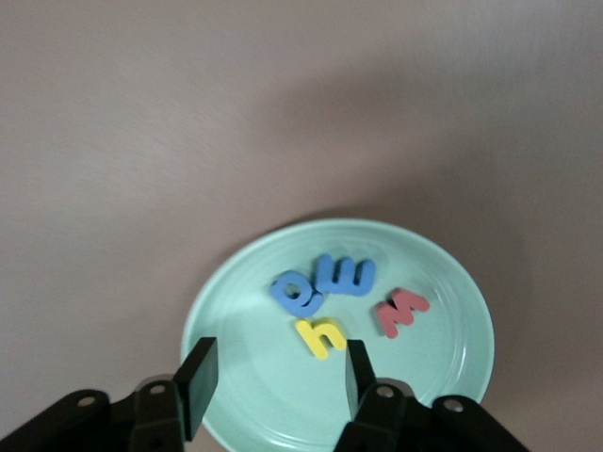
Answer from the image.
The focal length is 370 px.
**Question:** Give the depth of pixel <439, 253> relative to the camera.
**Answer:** Roughly 21.4 cm from the viewpoint.

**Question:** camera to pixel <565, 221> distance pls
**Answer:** About 23.8 cm.

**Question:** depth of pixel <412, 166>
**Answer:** Somewhere near 22.6 cm.

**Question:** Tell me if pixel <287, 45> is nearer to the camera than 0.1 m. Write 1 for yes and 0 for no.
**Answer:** 0

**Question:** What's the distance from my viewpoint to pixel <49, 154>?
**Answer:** It's roughly 22.0 cm from the lens.

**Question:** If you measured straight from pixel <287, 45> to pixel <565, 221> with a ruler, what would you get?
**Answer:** Roughly 20.9 cm.

